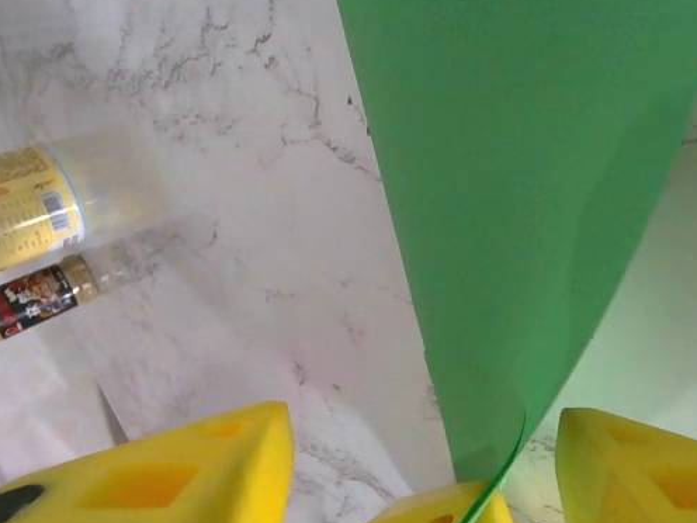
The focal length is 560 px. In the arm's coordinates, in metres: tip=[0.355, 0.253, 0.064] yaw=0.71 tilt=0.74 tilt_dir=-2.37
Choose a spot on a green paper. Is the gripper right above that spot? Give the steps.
Green paper: pixel (530, 66)
Going straight down, the gripper lands at: (572, 306)
Gap right in the picture ≈ -0.014 m
Gap up in the picture ≈ 0.051 m
Picture right, in the arm's axes = (cos(yaw), sin(yaw)) = (cos(0.71), sin(0.71)) = (0.758, 0.652)
Picture up, in the arm's axes = (-sin(yaw), cos(yaw)) = (-0.652, 0.758)
Move = gap right × picture right + gap up × picture up = -0.014 × (0.758, 0.652) + 0.051 × (-0.652, 0.758) = (-0.044, 0.030) m
Goal = tip + move = (0.355, 0.253) + (-0.044, 0.030) = (0.311, 0.283) m
Distance to move = √((-0.044)² + 0.030²) = 0.053 m
Lined up (within 0.02 m)? 0.053 ≥ 0.02, so no
